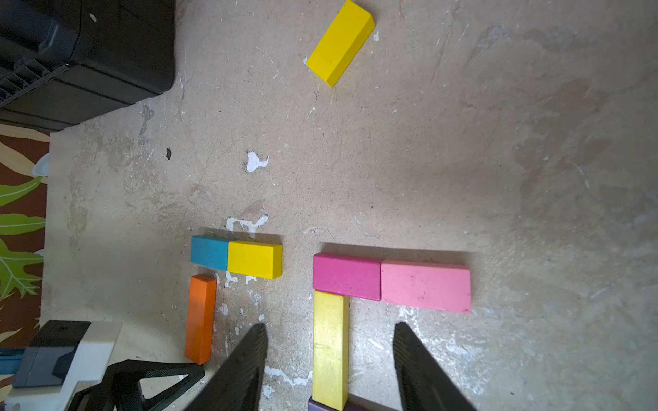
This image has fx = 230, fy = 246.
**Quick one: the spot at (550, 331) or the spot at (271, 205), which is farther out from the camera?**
It would be the spot at (271, 205).

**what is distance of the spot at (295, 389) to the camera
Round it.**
Somewhere near 9 inches.

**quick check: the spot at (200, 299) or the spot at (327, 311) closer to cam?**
The spot at (327, 311) is closer.

